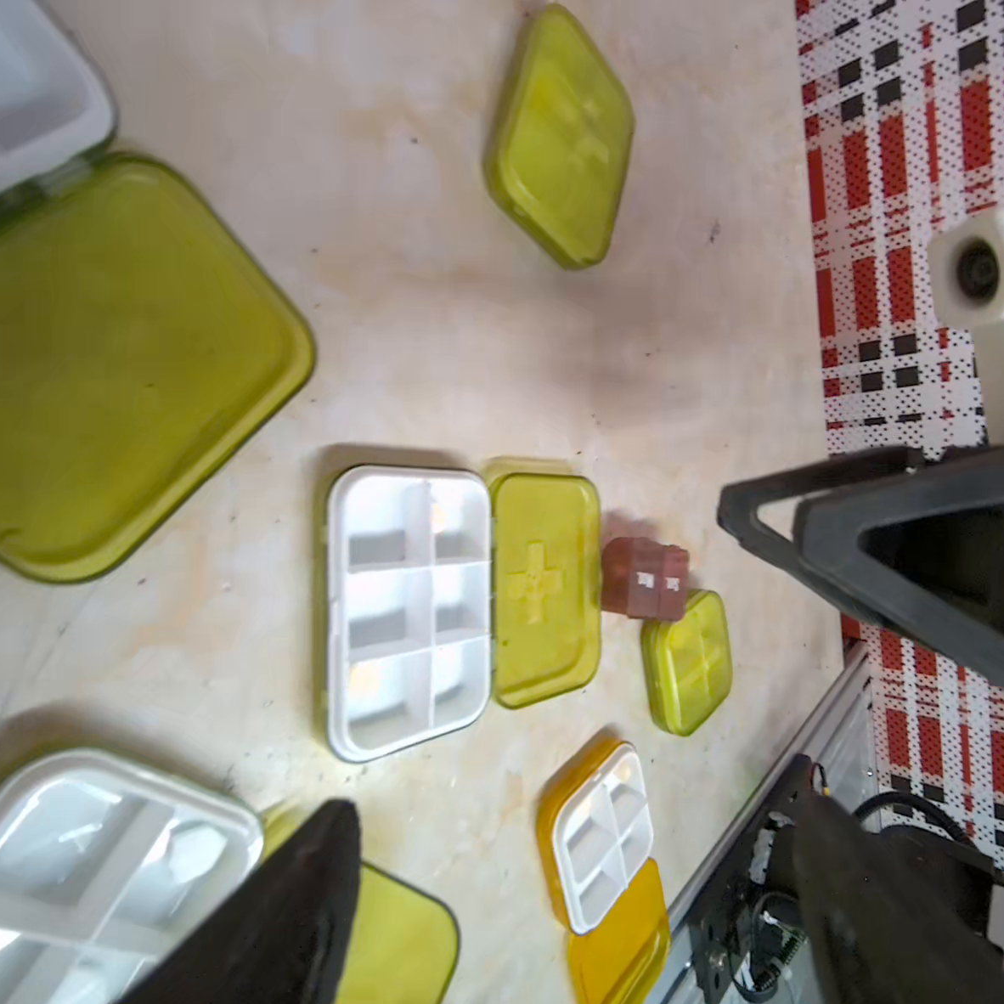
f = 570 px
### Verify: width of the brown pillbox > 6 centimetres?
nope

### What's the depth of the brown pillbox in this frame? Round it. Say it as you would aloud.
thirty centimetres

